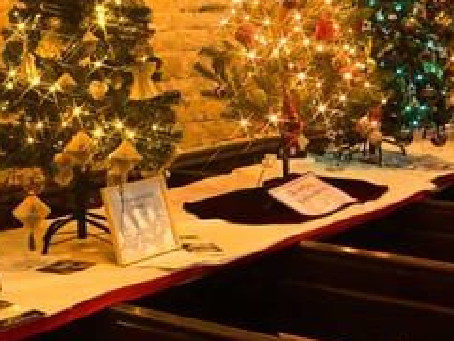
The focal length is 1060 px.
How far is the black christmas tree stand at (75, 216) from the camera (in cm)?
361.5
